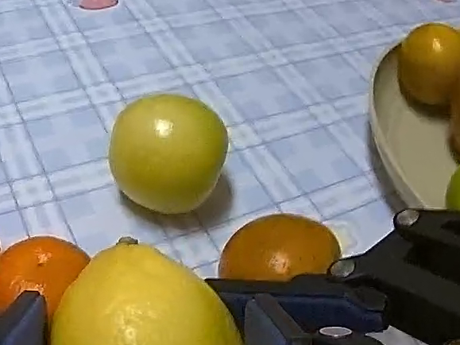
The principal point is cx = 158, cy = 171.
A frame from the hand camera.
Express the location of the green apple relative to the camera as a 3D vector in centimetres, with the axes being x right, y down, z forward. (0.7, -0.4, 20.3)
